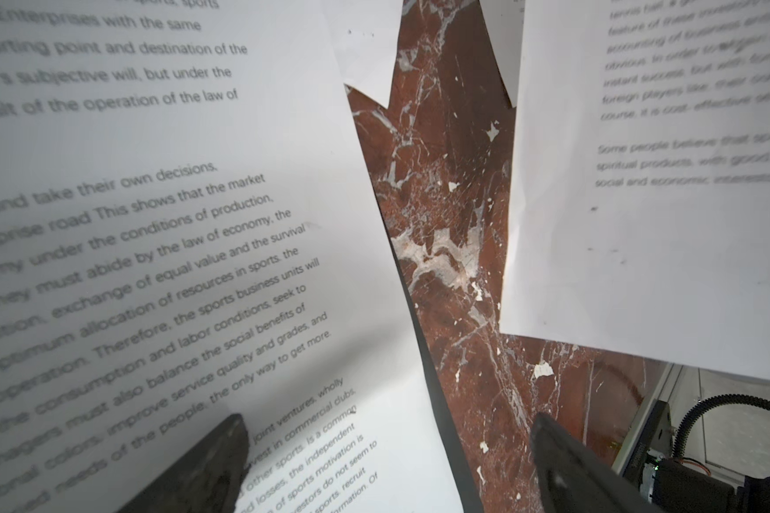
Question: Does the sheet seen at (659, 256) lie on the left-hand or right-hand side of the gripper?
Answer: right

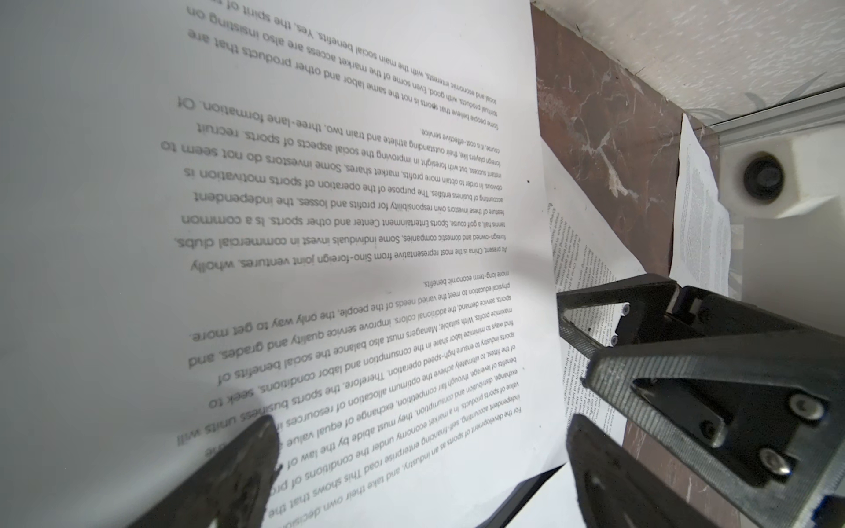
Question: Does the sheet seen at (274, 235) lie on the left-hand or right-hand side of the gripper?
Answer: left

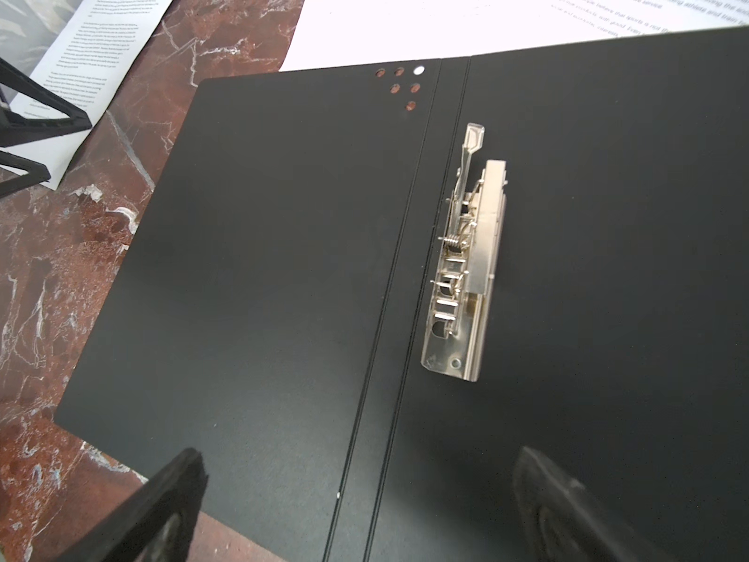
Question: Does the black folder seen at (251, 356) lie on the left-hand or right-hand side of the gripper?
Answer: left

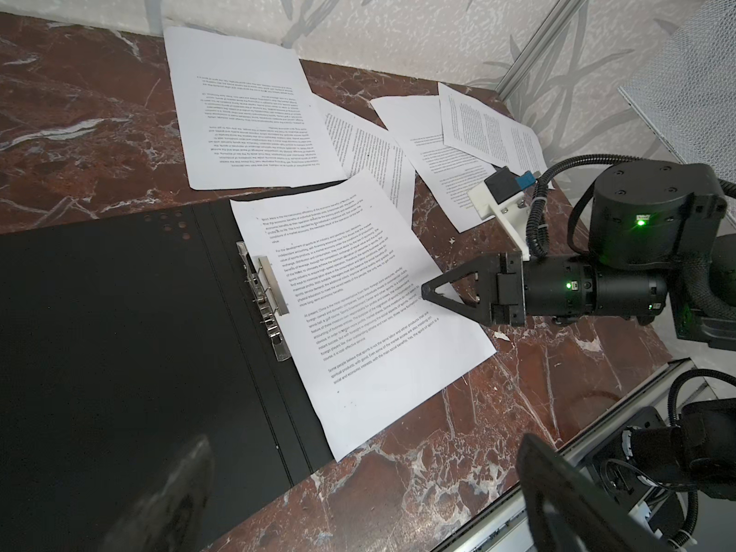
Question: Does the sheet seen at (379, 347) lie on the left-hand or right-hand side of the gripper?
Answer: right

